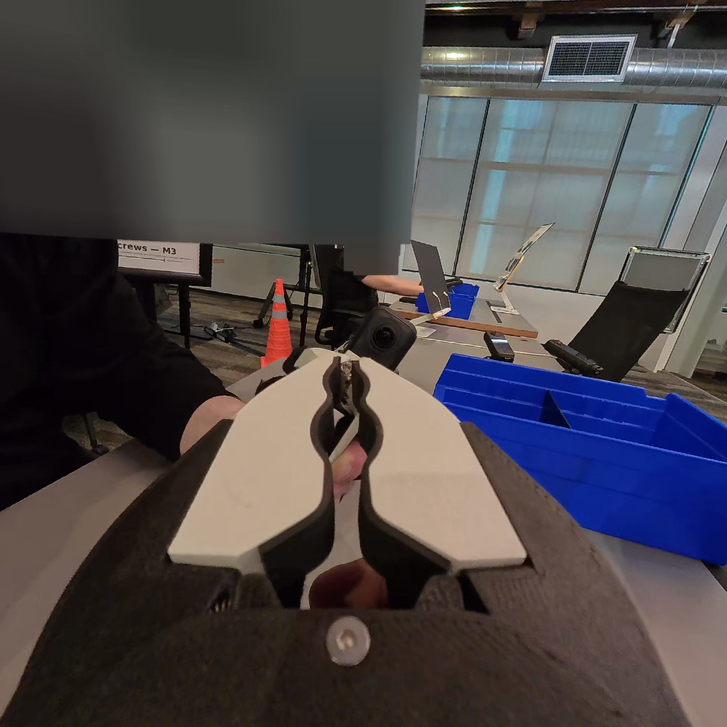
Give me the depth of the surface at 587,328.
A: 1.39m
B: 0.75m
A
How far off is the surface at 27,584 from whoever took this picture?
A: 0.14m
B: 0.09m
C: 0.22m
C
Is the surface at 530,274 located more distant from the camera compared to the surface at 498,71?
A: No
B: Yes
B
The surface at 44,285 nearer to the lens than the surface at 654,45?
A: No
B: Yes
B
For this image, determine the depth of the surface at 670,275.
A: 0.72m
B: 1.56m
B
